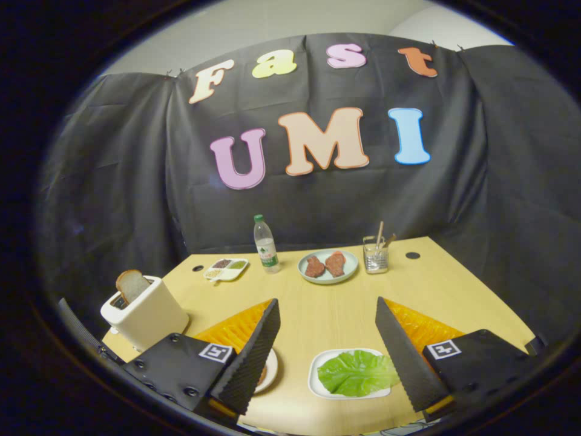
Checking: how far is the spot at pixel (x=350, y=229) from my camera right now? [cm]
Answer:
Approx. 92.8 centimetres.
What's the distance to the spot at pixel (x=463, y=176) from the camera position? [cm]
Answer:
Approx. 67.3 centimetres.
Can you tell me whether the spot at pixel (x=208, y=169) or the spot at pixel (x=362, y=134) is closer to the camera?
Answer:
The spot at pixel (x=362, y=134).
What depth would a depth sensor at the camera report for the spot at pixel (x=367, y=254)? [cm]
Answer:
Approx. 64.0 centimetres.
